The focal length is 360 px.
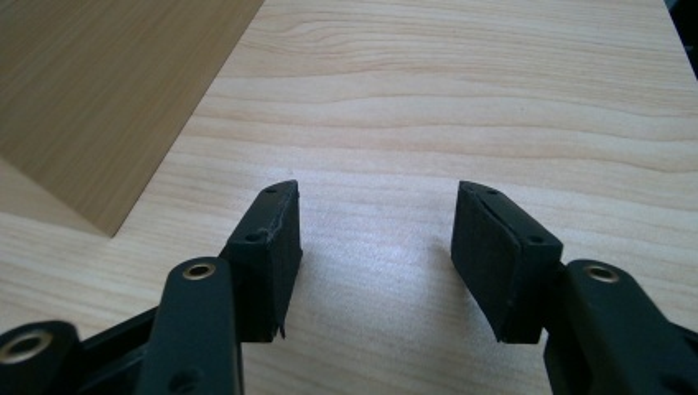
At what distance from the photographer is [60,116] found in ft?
0.288

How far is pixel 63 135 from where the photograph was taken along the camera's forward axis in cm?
9.0

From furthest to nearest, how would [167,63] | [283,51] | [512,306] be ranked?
[283,51] → [167,63] → [512,306]

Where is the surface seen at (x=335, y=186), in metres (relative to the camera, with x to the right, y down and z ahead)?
(-0.004, -0.004, 0.123)

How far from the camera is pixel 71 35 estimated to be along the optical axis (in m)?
0.087

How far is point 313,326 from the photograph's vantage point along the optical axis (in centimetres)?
9.9

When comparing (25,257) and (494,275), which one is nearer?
(494,275)

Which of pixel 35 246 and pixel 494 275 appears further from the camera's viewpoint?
pixel 35 246

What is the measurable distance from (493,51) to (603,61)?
0.154 ft

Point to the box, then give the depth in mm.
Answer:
[106,99], 100 mm

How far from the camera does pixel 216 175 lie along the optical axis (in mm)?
126

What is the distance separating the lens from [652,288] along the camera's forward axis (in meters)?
0.103

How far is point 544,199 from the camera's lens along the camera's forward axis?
119 millimetres

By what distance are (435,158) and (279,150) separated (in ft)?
0.186

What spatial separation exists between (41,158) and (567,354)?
12.1 cm

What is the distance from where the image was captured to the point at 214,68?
149mm

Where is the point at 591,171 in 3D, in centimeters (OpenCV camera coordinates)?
(8.6, -0.9, 12.4)

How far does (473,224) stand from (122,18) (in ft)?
0.364
